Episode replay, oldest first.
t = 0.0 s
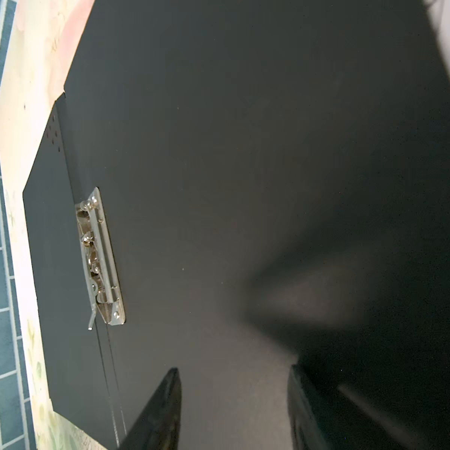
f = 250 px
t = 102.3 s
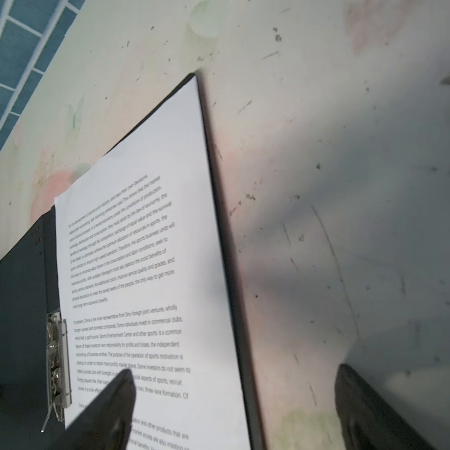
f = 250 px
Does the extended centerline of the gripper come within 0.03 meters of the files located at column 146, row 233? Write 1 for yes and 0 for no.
0

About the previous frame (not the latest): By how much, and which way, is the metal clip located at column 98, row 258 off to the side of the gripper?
0.102 meters to the left.

